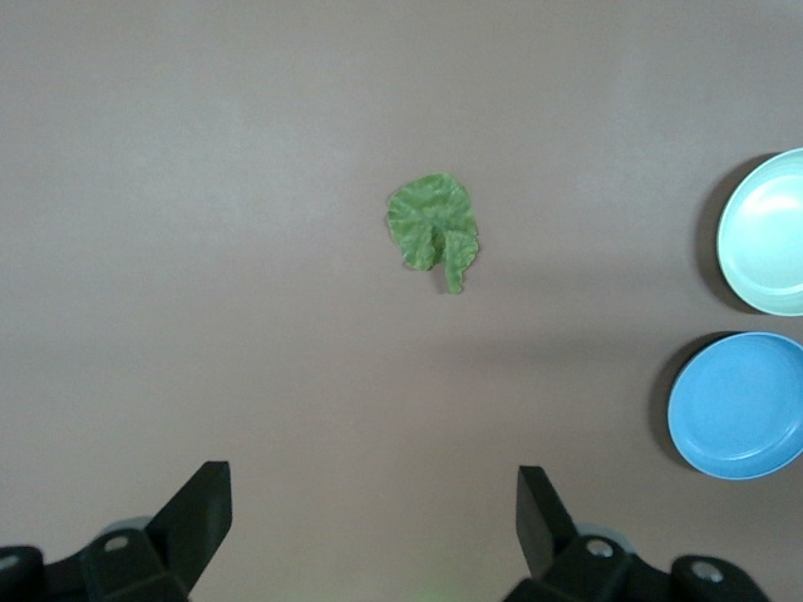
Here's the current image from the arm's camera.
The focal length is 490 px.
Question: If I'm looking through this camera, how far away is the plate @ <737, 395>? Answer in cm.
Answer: It's roughly 62.3 centimetres from the lens.

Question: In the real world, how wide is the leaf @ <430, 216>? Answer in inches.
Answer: Maybe 3.8 inches.

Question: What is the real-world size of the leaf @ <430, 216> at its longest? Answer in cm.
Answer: I make the leaf @ <430, 216> about 14.2 centimetres.

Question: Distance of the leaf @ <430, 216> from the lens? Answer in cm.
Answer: Somewhere near 58.1 centimetres.

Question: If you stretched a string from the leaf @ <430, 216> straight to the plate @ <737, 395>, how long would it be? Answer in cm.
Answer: It comes to 45.8 centimetres.

